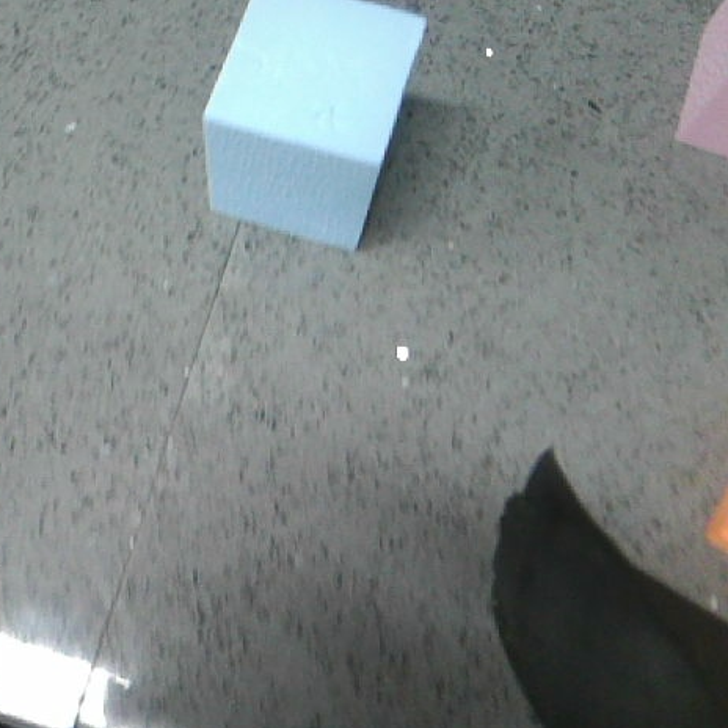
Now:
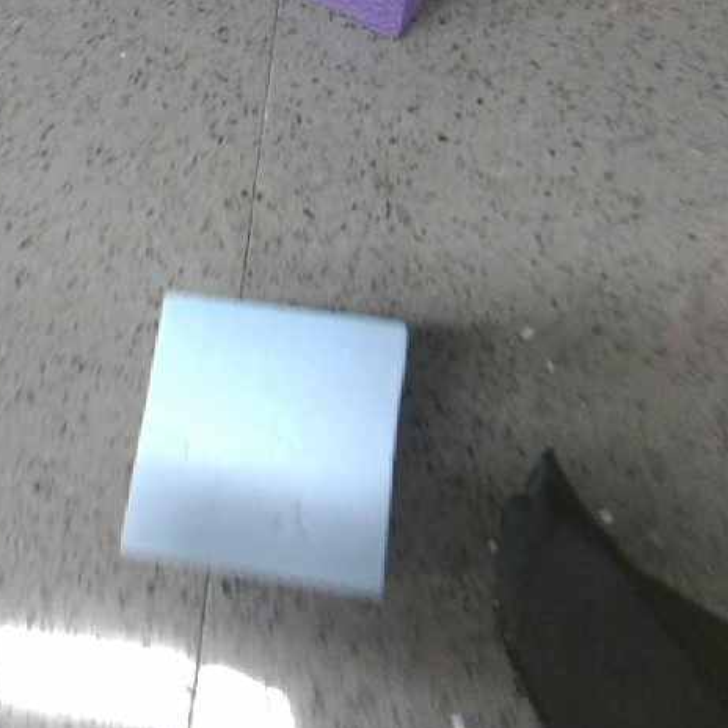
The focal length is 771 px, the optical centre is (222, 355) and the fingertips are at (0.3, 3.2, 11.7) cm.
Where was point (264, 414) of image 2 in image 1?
[318, 54]
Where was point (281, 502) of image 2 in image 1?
[321, 105]
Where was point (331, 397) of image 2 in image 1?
[366, 52]
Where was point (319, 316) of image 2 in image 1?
[366, 6]
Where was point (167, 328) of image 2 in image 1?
out of view
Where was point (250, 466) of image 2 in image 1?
[303, 82]
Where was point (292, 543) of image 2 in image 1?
[326, 130]
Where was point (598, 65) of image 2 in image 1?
out of view
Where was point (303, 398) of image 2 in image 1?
[347, 49]
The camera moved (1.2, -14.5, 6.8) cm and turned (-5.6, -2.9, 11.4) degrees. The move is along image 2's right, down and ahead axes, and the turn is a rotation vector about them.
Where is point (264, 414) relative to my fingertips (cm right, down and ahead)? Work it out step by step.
Match in image 1: (318, 54)
Lens distortion: small
Corrected for the turn = (318, 54) rotated by (5.6, 2.9, -11.4) degrees = (290, -56)
Disparity in y = -56 - 414 = -470 px
Pixels from centre = -56 - 355 = -411 px
Depth = (focal length * move down - pixels from centre * move ahead) / disparity = (771 * (-14.5) - (-411) * 6.8) / (-470) = (-11179.5 - (-2794.8)) / (-470) = -8384.7 / (-470) = 17.8 cm
Right of the camera = (x - centre x) * depth / focal length = (264 - 222) * 17.8 / 771 = 1.0 cm
Down from the camera = (y - centre y) * depth / focal length = (414 - 355) * 17.8 / 771 = 1.4 cm
From the fingertips = (right, down, depth) - fingertips = (1.0, 1.4, 17.8) - (0.3, 3.2, 11.7) = (0.7, -1.8, 6.1) cm
Between the fingers? no
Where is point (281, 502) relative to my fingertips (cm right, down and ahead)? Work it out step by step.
Match in image 1: (321, 105)
Lens distortion: small
Corrected for the turn = (321, 105) rotated by (5.6, 2.9, -11.4) degrees = (304, -2)
Disparity in y = -2 - 502 = -504 px
Pixels from centre = -2 - 355 = -357 px
Depth = (focal length * move down - pixels from centre * move ahead) / disparity = (771 * (-14.5) - (-357) * 6.8) / (-504) = (-11179.5 - (-2427.6)) / (-504) = -8751.9 / (-504) = 17.4 cm
Right of the camera = (x - centre x) * depth / focal length = (281 - 222) * 17.4 / 771 = 1.3 cm
Down from the camera = (y - centre y) * depth / focal length = (502 - 355) * 17.4 / 771 = 3.3 cm
From the fingertips = (right, down, depth) - fingertips = (1.3, 3.3, 17.4) - (0.3, 3.2, 11.7) = (1.0, 0.1, 5.7) cm
Between the fingers? no
